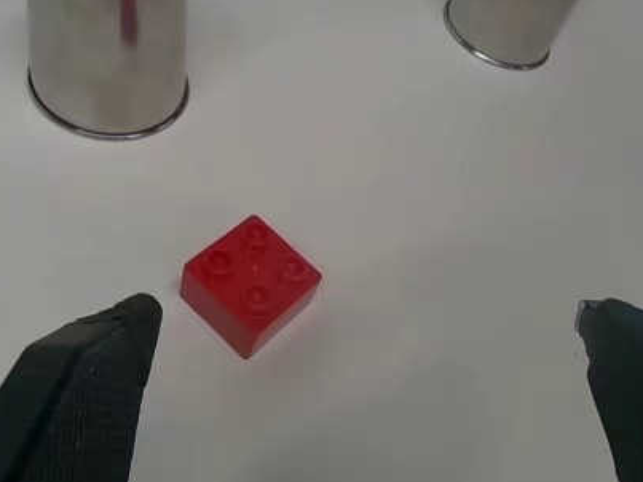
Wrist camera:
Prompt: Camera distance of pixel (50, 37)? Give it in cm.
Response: I'd estimate 20.6 centimetres.

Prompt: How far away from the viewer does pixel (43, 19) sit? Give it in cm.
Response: 20.2 centimetres, roughly.

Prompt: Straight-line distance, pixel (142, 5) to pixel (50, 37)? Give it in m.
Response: The distance is about 0.035 metres.

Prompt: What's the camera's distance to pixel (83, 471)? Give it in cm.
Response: Roughly 7.0 centimetres from the viewpoint.

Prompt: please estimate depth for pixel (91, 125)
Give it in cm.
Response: 22.7 centimetres from the camera.

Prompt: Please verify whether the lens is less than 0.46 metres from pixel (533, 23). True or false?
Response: true

